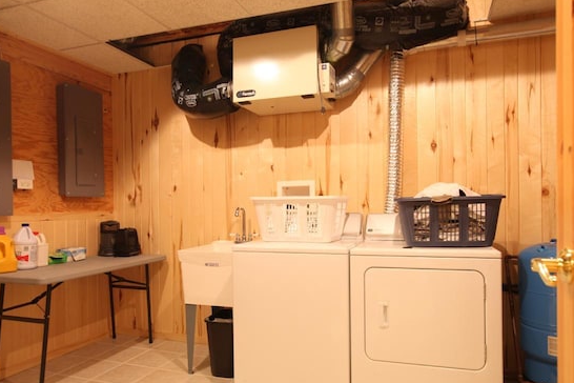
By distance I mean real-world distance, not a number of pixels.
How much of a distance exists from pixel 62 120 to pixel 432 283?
2.93 metres

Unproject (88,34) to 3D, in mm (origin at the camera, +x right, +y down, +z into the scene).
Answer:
(-1381, -1093, 2898)

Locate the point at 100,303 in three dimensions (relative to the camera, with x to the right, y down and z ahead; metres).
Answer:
(-1.64, 0.99, 3.58)

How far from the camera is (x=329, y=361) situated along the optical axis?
220 centimetres

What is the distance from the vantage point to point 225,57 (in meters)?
3.12

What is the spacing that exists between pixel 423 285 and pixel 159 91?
2.75 m

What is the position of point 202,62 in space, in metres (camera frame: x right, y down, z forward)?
(-0.69, -1.04, 3.37)

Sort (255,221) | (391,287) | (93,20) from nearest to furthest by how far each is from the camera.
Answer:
1. (391,287)
2. (93,20)
3. (255,221)

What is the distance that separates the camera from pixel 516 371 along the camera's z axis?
2.63 metres

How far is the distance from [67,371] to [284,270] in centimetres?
181

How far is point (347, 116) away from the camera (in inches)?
119

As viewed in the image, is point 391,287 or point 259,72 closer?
point 391,287

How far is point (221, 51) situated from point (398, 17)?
4.30 feet

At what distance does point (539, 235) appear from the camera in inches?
103

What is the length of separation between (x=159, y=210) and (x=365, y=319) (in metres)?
2.17

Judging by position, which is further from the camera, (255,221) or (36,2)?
(255,221)

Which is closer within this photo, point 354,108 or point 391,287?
point 391,287

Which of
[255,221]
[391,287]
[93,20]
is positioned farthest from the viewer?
[255,221]

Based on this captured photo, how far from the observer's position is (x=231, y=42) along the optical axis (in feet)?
10.1

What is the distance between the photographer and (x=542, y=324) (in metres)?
2.18

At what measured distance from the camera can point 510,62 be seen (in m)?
2.70

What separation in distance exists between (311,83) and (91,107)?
1953mm

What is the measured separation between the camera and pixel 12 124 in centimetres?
288
